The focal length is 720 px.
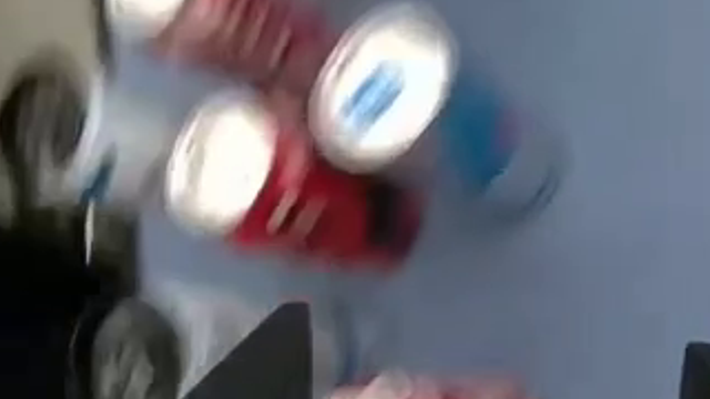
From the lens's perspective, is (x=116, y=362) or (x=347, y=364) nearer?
(x=116, y=362)

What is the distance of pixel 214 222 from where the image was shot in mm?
303

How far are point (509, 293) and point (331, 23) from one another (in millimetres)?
201

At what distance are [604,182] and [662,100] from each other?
1.85 inches

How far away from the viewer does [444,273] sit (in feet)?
1.221

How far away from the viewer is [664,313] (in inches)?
12.08

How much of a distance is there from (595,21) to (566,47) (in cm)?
1.9

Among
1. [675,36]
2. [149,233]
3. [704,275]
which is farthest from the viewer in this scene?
[149,233]

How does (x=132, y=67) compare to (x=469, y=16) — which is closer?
(x=469, y=16)

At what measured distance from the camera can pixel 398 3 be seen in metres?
0.424

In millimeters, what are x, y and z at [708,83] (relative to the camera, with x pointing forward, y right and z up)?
(318, 164, 55)

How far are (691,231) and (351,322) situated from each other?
0.607ft

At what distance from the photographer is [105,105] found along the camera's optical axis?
31.2 centimetres

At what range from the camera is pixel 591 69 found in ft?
1.153

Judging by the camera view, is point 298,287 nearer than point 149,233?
Yes

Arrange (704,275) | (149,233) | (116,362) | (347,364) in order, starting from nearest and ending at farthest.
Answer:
(116,362) → (704,275) → (347,364) → (149,233)

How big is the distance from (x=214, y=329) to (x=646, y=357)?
18.7 cm

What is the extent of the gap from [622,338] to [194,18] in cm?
24.3

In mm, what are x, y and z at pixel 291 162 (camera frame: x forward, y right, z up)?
(297, -24, 14)

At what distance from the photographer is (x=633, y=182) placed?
1.074 ft

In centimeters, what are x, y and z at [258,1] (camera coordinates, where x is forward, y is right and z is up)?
(35.8, -4.4, 9.3)

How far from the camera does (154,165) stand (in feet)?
1.078

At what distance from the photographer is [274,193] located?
295 mm
